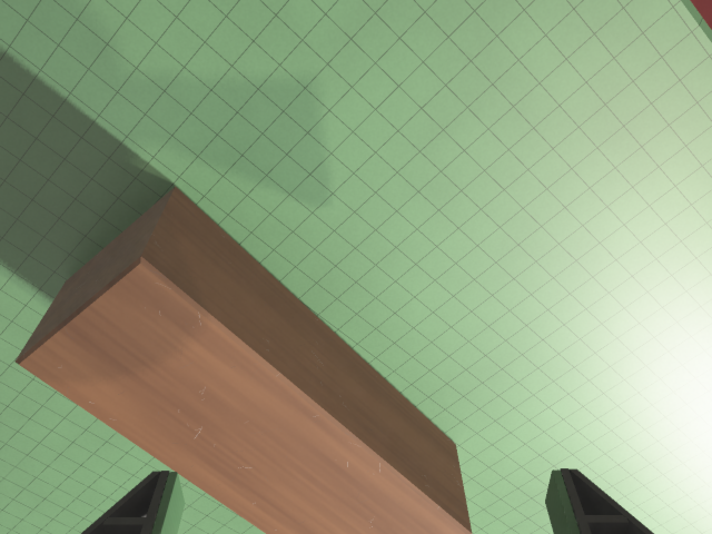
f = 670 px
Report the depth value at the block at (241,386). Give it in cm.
About 17.4 cm.
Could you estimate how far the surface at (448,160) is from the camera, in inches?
About 7.2 in.
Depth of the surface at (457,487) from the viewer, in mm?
About 220 mm.
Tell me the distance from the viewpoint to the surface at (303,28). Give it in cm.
About 16.3 cm.
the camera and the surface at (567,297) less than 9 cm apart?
No.
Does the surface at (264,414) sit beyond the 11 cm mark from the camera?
Yes.
